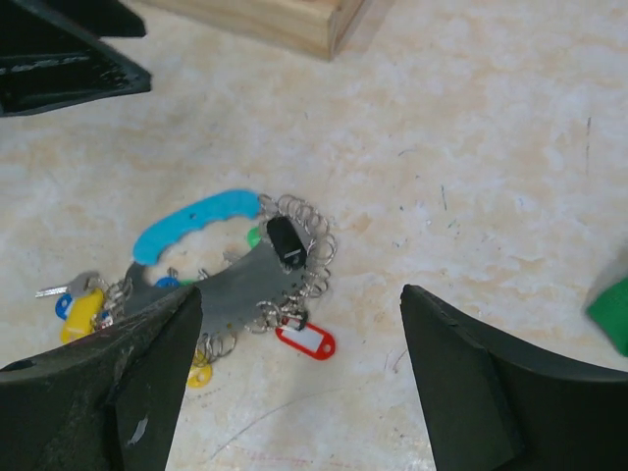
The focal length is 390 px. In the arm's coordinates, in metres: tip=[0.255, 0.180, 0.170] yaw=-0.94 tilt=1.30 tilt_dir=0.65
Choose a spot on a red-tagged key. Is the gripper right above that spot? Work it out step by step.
Red-tagged key: pixel (310, 340)
Spot straight below the gripper: (317, 351)
Offset right in the picture ~ -0.005 m
Offset up in the picture ~ 0.008 m
Picture right, in the arm's axes = (cos(yaw), sin(yaw)) = (cos(-0.94), sin(-0.94)) = (0.590, -0.808)
Picture up, in the arm's axes = (-sin(yaw), cos(yaw)) = (0.808, 0.590)
Move = offset right * picture right + offset up * picture up = -0.005 * (0.590, -0.808) + 0.008 * (0.808, 0.590) = (0.004, 0.009) m
Goal = tip + move = (0.255, 0.180) + (0.004, 0.009) = (0.259, 0.189) m
Distance to move = sqrt(0.004**2 + 0.009**2) = 0.010 m
Lined up (within 0.02 m)? 0.010 < 0.02, so yes
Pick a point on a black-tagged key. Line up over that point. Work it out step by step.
Black-tagged key: pixel (290, 250)
Spot straight below the gripper: (317, 351)
Offset right in the picture ~ -0.020 m
Offset up in the picture ~ 0.073 m
Picture right, in the arm's axes = (cos(yaw), sin(yaw)) = (cos(-0.94), sin(-0.94)) = (0.590, -0.808)
Picture up, in the arm's axes = (-sin(yaw), cos(yaw)) = (0.808, 0.590)
Move = offset right * picture right + offset up * picture up = -0.020 * (0.590, -0.808) + 0.073 * (0.808, 0.590) = (0.047, 0.059) m
Goal = tip + move = (0.255, 0.180) + (0.047, 0.059) = (0.302, 0.239) m
Distance to move = sqrt(0.047**2 + 0.059**2) = 0.075 m
Lined up to begin with (within 0.02 m)? 0.075 >= 0.02, so no
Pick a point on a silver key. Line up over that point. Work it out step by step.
Silver key: pixel (79, 287)
Spot straight below the gripper: (317, 351)
Offset right in the picture ~ -0.199 m
Offset up in the picture ~ 0.051 m
Picture right, in the arm's axes = (cos(yaw), sin(yaw)) = (cos(-0.94), sin(-0.94)) = (0.590, -0.808)
Picture up, in the arm's axes = (-sin(yaw), cos(yaw)) = (0.808, 0.590)
Move = offset right * picture right + offset up * picture up = -0.199 * (0.590, -0.808) + 0.051 * (0.808, 0.590) = (-0.076, 0.191) m
Goal = tip + move = (0.255, 0.180) + (-0.076, 0.191) = (0.179, 0.371) m
Distance to move = sqrt((-0.076)**2 + 0.191**2) = 0.206 m
Lined up to begin with (within 0.02 m)? 0.206 >= 0.02, so no
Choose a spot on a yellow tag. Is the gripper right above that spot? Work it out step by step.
Yellow tag: pixel (77, 326)
Spot straight below the gripper: (317, 351)
Offset right in the picture ~ -0.185 m
Offset up in the picture ~ 0.016 m
Picture right, in the arm's axes = (cos(yaw), sin(yaw)) = (cos(-0.94), sin(-0.94)) = (0.590, -0.808)
Picture up, in the arm's axes = (-sin(yaw), cos(yaw)) = (0.808, 0.590)
Move = offset right * picture right + offset up * picture up = -0.185 * (0.590, -0.808) + 0.016 * (0.808, 0.590) = (-0.096, 0.159) m
Goal = tip + move = (0.255, 0.180) + (-0.096, 0.159) = (0.159, 0.339) m
Distance to move = sqrt((-0.096)**2 + 0.159**2) = 0.186 m
Lined up (within 0.02 m)? 0.186 >= 0.02, so no
